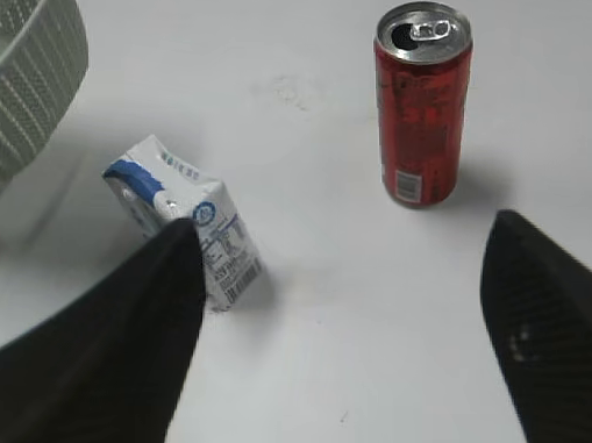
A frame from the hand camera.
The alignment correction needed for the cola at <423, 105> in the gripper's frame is 49 millimetres to the right and 43 millimetres down.
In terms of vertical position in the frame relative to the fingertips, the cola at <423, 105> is further up.
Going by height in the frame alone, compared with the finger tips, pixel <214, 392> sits lower.
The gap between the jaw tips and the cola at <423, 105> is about 217 millimetres.
